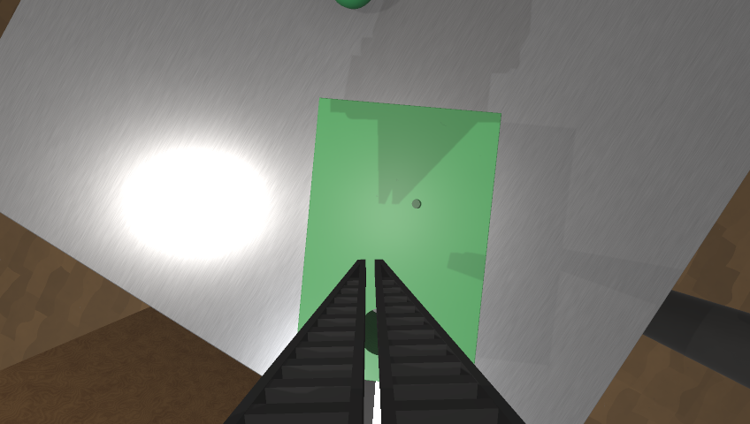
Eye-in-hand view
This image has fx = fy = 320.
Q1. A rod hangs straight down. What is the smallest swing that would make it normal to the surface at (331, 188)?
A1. 0°

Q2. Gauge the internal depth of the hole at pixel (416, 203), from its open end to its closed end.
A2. 10 millimetres

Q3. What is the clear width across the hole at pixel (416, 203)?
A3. 6 millimetres

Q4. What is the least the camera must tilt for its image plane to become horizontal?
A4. 3°

